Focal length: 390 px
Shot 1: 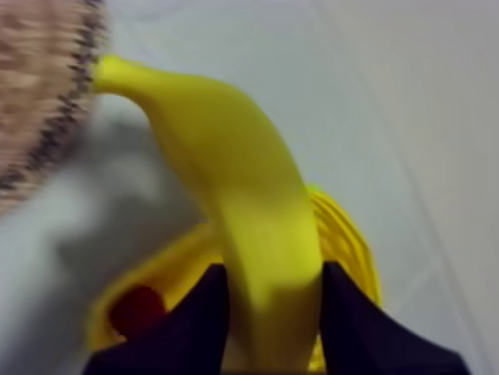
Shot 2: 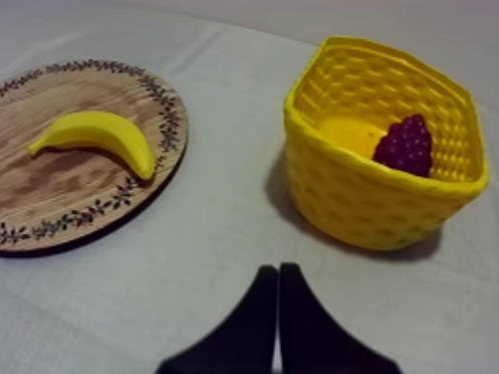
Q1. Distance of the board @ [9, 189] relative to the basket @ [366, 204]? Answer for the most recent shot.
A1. 32.3 centimeters

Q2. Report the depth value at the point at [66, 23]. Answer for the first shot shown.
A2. 29.5 centimeters

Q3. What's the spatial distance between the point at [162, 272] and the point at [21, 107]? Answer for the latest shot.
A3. 29.0 centimeters

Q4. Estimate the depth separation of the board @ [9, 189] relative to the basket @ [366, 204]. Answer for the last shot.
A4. 4.5 centimeters

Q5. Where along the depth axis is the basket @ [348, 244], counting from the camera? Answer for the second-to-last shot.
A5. 29.8 centimeters

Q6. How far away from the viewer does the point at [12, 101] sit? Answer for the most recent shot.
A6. 40.9 centimeters

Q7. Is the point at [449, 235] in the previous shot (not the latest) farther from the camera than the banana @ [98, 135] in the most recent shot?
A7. yes

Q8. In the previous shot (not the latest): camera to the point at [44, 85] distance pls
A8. 28.7 centimeters

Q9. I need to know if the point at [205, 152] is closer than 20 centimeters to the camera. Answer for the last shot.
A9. no

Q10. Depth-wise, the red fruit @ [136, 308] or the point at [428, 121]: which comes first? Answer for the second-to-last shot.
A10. the red fruit @ [136, 308]

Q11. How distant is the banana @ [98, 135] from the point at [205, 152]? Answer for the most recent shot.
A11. 11.0 centimeters

